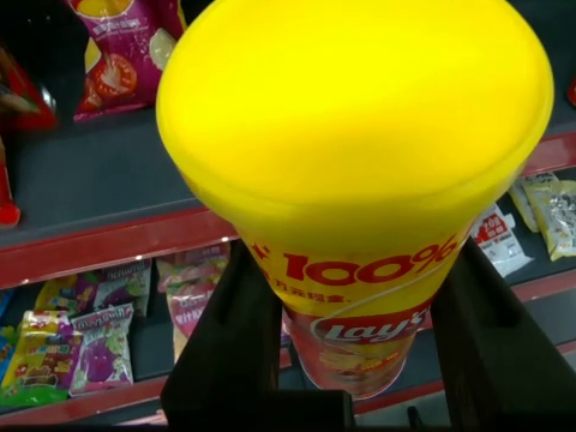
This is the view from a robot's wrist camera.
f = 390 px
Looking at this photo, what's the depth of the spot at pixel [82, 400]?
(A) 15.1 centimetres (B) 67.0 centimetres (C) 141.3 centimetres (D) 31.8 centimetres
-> B
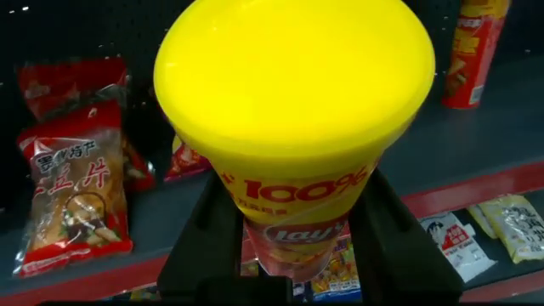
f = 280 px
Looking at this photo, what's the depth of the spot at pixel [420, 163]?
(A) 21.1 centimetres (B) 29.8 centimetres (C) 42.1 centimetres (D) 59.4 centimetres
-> C
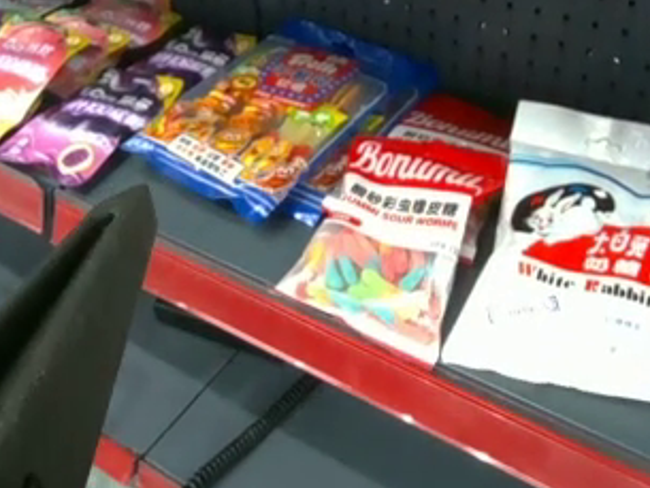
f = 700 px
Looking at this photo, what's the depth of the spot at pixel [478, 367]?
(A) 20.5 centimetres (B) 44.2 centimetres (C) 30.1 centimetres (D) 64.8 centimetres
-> B
